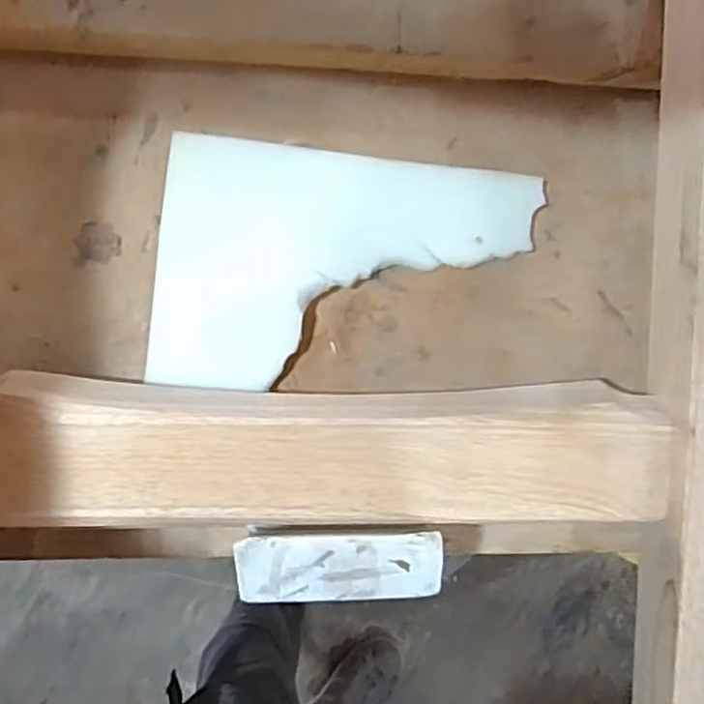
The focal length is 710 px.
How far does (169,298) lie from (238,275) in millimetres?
47

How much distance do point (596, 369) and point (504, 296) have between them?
3.33 inches

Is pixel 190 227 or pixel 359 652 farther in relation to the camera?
pixel 359 652

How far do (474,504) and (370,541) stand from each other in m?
0.068

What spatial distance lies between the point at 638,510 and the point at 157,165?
0.380 m

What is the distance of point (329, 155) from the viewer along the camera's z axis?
1.527 feet

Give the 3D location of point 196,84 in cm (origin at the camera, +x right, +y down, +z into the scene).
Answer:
(-10.4, -17.9, 47.8)

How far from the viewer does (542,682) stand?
52.37 inches

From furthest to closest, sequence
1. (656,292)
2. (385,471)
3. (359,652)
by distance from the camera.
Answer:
(359,652) > (656,292) > (385,471)

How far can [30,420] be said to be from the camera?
0.406 m

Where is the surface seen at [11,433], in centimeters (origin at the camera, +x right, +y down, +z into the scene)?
(-19.3, 4.6, 40.5)

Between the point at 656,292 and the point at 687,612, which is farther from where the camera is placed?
the point at 656,292

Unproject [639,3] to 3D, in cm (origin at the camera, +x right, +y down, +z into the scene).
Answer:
(19.4, -23.4, 48.0)

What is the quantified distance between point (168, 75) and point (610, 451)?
1.234ft

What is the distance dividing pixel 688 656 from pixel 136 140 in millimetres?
481

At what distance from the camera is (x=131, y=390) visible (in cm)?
42.9

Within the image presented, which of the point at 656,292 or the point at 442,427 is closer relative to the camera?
the point at 442,427

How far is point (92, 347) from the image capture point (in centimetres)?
45.9

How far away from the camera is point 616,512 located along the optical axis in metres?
0.440

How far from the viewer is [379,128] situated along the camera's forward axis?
0.491 metres

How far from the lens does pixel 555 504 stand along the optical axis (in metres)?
0.440

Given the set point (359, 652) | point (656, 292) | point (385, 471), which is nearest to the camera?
point (385, 471)

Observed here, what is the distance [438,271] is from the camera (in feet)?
1.585
